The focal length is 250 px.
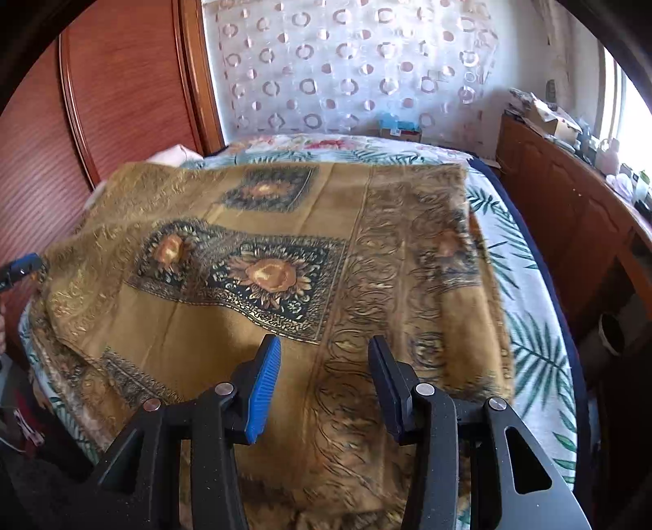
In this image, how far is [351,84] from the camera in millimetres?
1425

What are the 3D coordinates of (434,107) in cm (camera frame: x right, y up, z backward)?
(76.7, 121.7, -139.0)

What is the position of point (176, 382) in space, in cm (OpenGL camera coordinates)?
(-9.6, -6.7, -13.6)

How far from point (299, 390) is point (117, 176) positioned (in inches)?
18.18

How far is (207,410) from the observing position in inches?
2.60

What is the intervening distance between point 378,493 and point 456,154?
4.422 feet

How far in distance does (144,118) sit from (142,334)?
106.6 cm

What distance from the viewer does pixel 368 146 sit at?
41.52 inches

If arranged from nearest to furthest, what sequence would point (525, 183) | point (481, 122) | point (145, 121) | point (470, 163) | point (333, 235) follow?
1. point (333, 235)
2. point (145, 121)
3. point (470, 163)
4. point (525, 183)
5. point (481, 122)

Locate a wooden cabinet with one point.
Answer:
(571, 212)

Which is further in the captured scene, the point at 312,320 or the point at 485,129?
the point at 485,129

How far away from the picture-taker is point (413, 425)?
0.067 m

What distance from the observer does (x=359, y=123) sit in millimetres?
1634

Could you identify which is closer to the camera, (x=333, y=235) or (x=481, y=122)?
(x=333, y=235)

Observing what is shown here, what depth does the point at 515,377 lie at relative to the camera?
0.117 m

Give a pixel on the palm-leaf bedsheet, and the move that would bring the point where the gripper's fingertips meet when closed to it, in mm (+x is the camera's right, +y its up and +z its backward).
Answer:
(526, 326), offset (140, 3, -8)

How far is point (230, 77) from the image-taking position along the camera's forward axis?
147.6cm

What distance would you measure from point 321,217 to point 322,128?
184.0 cm

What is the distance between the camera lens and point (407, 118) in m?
1.507
